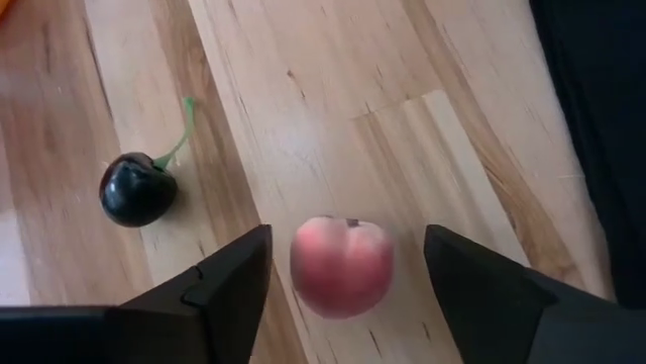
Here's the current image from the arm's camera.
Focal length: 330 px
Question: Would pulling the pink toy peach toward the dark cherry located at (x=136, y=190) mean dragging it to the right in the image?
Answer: no

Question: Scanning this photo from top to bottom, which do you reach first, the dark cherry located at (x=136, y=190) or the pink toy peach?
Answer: the dark cherry

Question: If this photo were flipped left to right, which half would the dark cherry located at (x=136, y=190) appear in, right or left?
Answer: right

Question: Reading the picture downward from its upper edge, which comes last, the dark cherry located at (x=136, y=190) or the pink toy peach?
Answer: the pink toy peach

